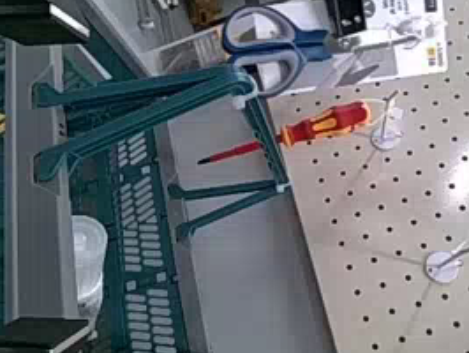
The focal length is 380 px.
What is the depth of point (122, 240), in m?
0.39
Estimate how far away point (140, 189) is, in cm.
41.0
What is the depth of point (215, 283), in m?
0.50
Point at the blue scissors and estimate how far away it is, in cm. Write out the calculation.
Position in the image: (297, 48)
Endpoints: (249, 5), (298, 74)
Size in pixels = sqrt((298 - 249)^2 + (74 - 5)^2) = 85 px
True size: about 6.9 cm
Depth = focal length * true size / size in pixels = 380 * 6.9 / 85 = 30.8 cm
